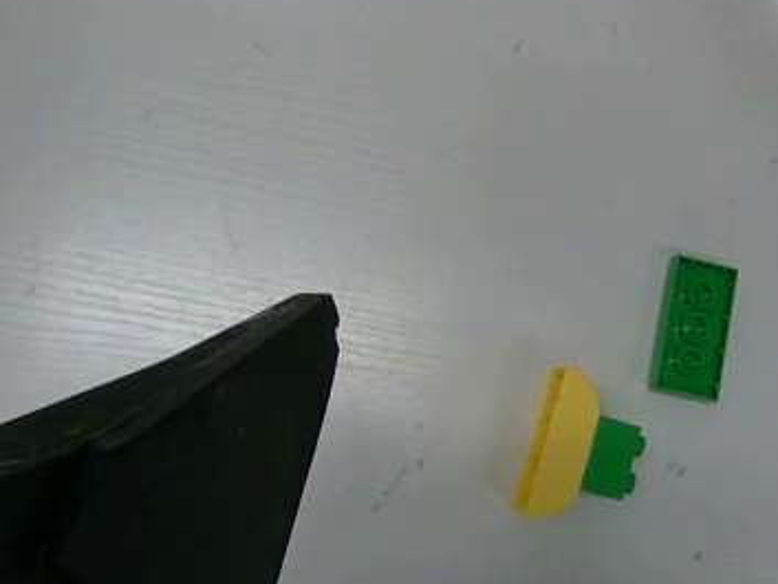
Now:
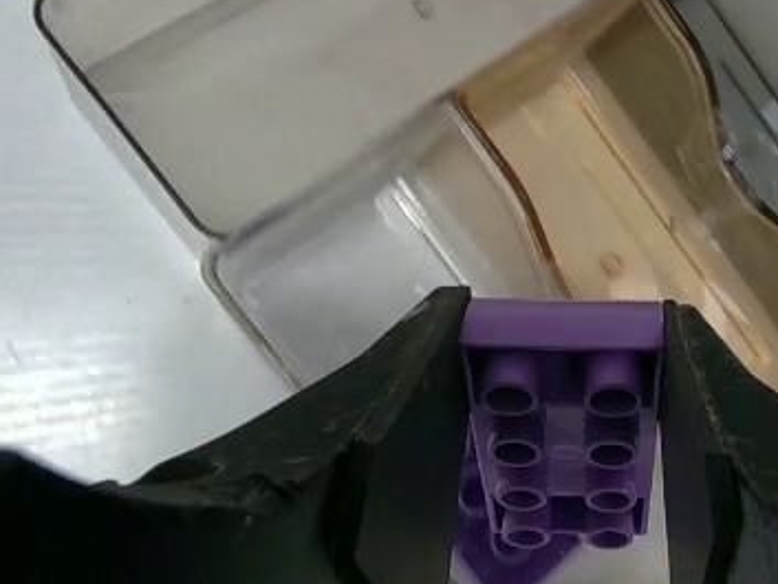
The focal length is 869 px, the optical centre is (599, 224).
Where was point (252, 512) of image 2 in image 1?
on the gripper
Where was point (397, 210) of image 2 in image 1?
out of view
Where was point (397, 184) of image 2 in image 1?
out of view
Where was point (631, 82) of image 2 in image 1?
out of view
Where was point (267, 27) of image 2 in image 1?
out of view
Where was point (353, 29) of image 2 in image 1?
out of view
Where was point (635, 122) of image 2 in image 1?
out of view
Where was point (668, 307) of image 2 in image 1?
on the gripper
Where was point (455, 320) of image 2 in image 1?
on the gripper
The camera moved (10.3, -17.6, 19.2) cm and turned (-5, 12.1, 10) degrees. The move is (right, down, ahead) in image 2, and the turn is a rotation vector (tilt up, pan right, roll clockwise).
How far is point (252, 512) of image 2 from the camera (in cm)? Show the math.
Same point in image 1: it moves with the camera, so can't triangulate
Estimated depth ≈ 5.8 cm
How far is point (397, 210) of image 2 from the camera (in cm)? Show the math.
Same point in image 1: out of view, so can't triangulate
Estimated depth ≈ 29.8 cm
